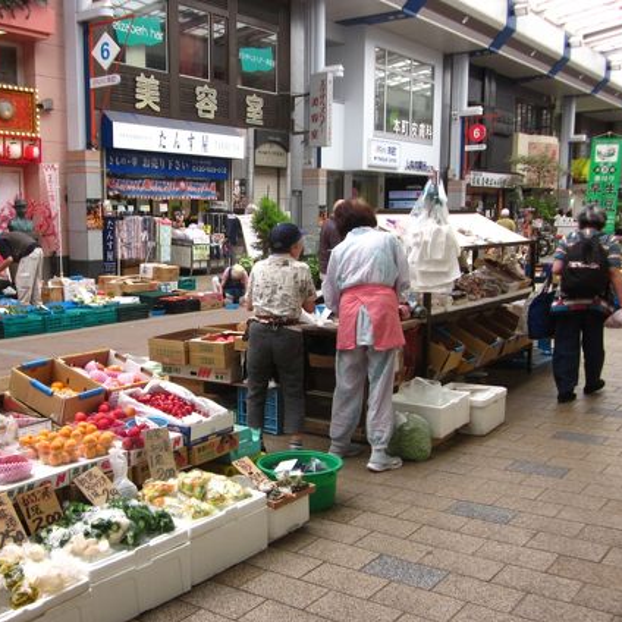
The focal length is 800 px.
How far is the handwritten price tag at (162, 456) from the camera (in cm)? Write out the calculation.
Edges: (154, 427), (163, 479)
Actual size ~ 30.8 cm
Size in pixels = sqrt((163 - 154)**2 + (479 - 427)**2) = 53 px
Depth = focal length * actual size / size in pixels = 800 * 30.8 / 53 = 464.9 cm
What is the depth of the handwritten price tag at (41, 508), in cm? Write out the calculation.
Edges: (19, 491), (38, 534)
Actual size ~ 23.8 cm
Size in pixels = sqrt((38 - 19)**2 + (534 - 491)**2) = 47 px
Depth = focal length * actual size / size in pixels = 800 * 23.8 / 47 = 405.1 cm
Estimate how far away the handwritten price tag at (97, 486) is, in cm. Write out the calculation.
Edges: (81, 472), (107, 503)
Actual size ~ 21.1 cm
Size in pixels = sqrt((107 - 81)**2 + (503 - 472)**2) = 40 px
Depth = focal length * actual size / size in pixels = 800 * 21.1 / 40 = 422.0 cm
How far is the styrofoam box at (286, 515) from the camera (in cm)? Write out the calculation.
Edges: (307, 494), (269, 543)
Actual size ~ 35.9 cm
Size in pixels = sqrt((307 - 269)**2 + (543 - 494)**2) = 62 px
Depth = focal length * actual size / size in pixels = 800 * 35.9 / 62 = 463.2 cm
